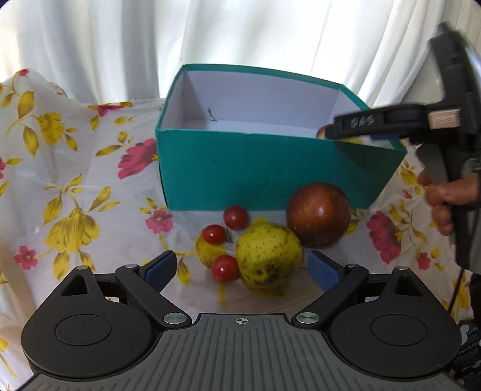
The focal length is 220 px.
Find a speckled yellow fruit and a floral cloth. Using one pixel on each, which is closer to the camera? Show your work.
Speckled yellow fruit: at (269, 253), depth ≈ 17.4 cm
Floral cloth: at (82, 197), depth ≈ 24.2 cm
Compare the depths: 17.4 < 24.2
Closer: speckled yellow fruit
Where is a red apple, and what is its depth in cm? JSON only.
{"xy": [318, 212], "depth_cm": 20.9}
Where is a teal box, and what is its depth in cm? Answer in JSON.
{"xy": [244, 143], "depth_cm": 19.3}
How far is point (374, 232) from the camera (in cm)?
27.3
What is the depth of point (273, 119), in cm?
40.6
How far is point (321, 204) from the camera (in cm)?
20.9
